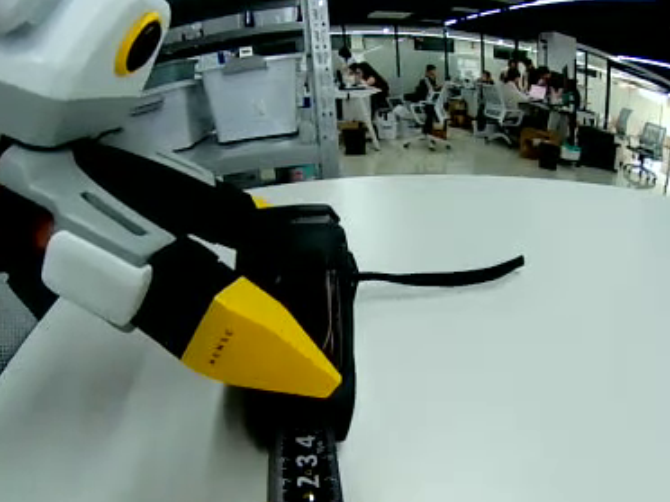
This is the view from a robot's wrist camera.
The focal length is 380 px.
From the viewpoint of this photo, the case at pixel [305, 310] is 0.131 m away.
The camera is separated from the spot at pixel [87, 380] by 0.189 m.
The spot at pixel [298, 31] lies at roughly 1.912 m from the camera.
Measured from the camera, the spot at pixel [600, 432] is 0.137 m away.
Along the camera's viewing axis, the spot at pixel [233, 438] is 0.153 m out.
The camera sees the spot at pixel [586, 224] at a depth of 0.375 m.
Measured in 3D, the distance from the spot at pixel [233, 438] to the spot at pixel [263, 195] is 0.372 m.
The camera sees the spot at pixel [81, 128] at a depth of 0.119 m.
